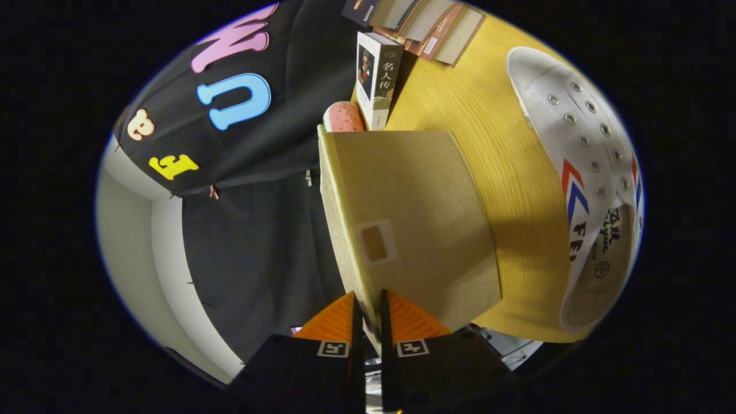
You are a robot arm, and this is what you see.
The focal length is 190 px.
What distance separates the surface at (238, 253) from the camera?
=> 36.6 inches
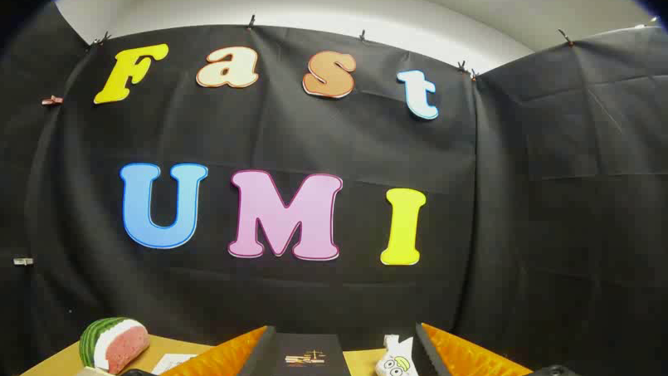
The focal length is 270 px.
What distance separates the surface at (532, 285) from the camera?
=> 28.9 inches
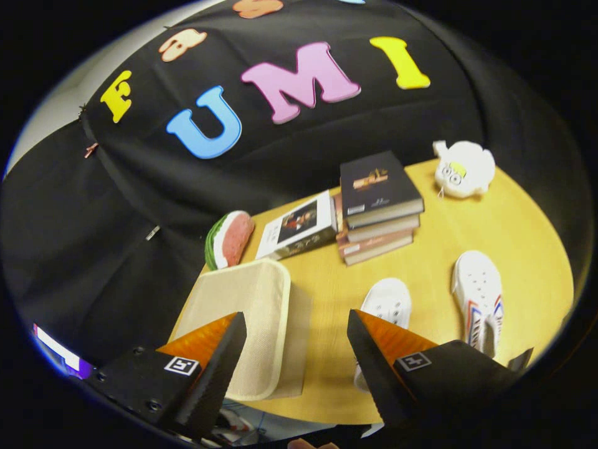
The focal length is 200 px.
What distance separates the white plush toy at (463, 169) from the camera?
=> 15.2 inches
